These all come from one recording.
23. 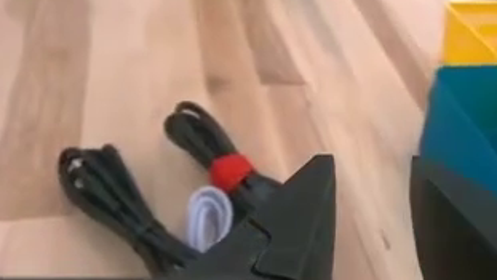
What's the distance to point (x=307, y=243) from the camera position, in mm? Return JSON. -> {"result_mm": 69}
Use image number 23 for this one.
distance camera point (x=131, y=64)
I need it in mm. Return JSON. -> {"result_mm": 423}
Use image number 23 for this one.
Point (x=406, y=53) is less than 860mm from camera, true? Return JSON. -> {"result": true}
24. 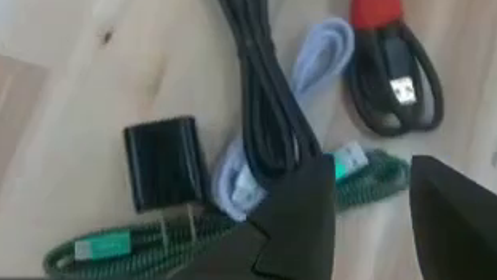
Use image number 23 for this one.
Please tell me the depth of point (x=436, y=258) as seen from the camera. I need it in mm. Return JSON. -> {"result_mm": 87}
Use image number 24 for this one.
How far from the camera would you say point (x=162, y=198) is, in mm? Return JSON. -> {"result_mm": 244}
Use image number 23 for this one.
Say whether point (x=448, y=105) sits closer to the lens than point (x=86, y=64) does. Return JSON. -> {"result": true}
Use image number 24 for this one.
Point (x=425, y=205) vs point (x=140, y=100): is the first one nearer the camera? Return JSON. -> {"result": true}
